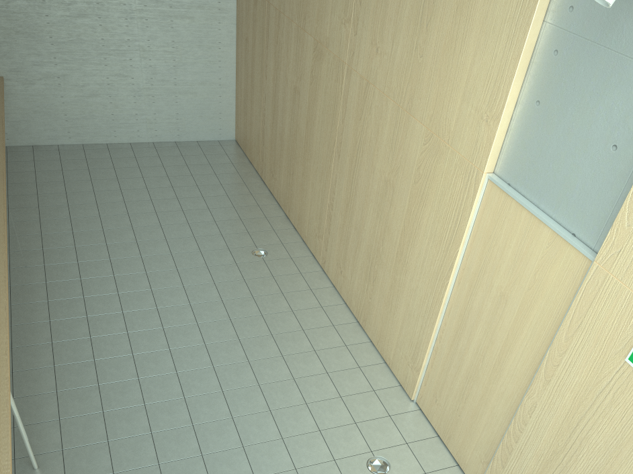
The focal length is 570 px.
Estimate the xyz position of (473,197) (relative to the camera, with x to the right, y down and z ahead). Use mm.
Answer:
(1031, -239, 3979)

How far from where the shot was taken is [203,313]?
5635 millimetres

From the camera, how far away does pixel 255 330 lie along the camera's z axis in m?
5.48

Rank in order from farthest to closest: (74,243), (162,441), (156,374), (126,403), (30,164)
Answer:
(30,164) → (74,243) → (156,374) → (126,403) → (162,441)

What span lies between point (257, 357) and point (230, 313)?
700 millimetres

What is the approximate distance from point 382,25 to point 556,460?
3515 mm

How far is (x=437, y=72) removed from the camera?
14.3 ft

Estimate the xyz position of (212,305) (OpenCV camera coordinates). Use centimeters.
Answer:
(-104, 67, 577)

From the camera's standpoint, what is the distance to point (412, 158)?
4680 mm

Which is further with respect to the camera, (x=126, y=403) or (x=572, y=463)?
(x=126, y=403)

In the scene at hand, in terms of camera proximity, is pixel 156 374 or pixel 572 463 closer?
pixel 572 463

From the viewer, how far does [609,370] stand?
2.90 metres

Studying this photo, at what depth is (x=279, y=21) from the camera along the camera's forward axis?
23.7ft

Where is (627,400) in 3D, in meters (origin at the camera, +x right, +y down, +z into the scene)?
(1.58, 0.81, 2.79)

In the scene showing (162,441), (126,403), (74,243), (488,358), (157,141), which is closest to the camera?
(488,358)

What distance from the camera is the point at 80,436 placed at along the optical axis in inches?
162

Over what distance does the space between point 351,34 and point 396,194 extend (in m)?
1.49

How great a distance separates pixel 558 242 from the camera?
331 cm

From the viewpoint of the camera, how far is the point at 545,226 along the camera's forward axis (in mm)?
3398

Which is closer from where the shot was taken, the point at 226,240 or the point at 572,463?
the point at 572,463

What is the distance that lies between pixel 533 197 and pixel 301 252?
363cm

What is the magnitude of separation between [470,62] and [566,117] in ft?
2.85

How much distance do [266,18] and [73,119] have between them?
3.03 meters
